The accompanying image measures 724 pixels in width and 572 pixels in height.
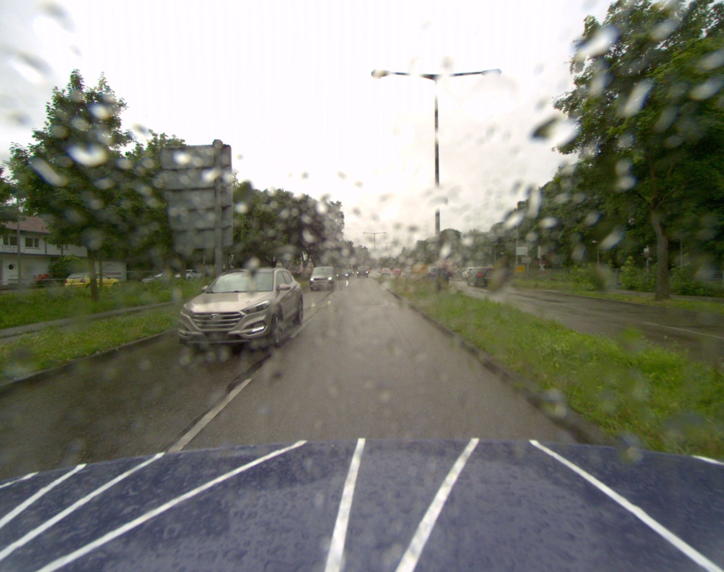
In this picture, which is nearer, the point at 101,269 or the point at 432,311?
the point at 432,311

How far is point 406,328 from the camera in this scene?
8.95 meters

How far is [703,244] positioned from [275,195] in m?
49.0

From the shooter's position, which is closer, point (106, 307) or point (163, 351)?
point (163, 351)

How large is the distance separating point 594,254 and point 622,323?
41288 millimetres

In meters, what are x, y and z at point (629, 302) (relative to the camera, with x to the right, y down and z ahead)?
(11.88, 0.71, 14.94)

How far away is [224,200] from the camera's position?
13.8 m

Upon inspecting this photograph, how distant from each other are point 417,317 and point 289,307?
4.31m

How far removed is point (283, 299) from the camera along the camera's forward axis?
7703 mm

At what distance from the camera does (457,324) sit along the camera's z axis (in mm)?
7498

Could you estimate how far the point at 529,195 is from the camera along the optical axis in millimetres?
64896

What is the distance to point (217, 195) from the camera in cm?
1342

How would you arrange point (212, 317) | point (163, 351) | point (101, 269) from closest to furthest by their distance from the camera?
point (212, 317) < point (163, 351) < point (101, 269)

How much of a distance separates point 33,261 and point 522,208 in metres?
70.9

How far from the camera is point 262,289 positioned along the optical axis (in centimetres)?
825

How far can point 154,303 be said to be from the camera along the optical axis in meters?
16.0

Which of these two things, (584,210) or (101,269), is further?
(584,210)

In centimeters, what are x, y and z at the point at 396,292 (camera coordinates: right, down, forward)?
(189, 35, 1879)

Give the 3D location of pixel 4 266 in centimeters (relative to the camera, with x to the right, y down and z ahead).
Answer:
(-3047, -171, 2853)

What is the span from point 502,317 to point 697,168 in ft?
34.3

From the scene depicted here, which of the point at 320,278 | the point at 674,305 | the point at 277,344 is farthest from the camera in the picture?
the point at 320,278

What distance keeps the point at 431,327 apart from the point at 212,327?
5134 millimetres

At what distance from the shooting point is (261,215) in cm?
3212
